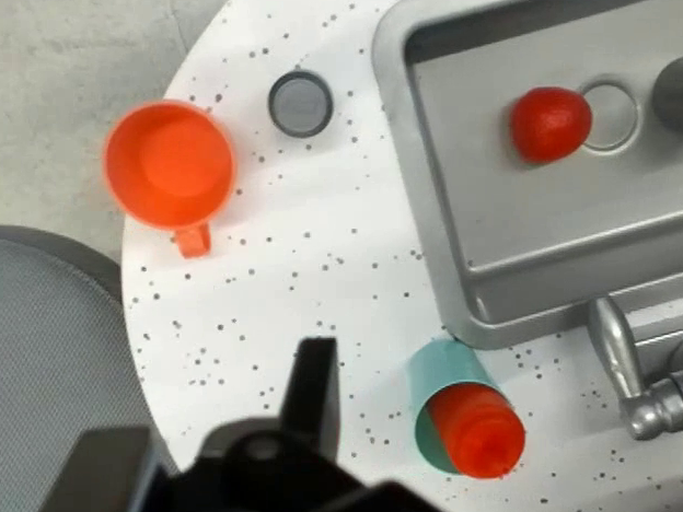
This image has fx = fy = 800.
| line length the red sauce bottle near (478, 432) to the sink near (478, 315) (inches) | 4 |
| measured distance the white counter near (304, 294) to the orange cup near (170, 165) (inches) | 4 |
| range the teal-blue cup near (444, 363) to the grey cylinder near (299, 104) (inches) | 6 |
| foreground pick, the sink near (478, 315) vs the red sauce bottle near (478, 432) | red sauce bottle |
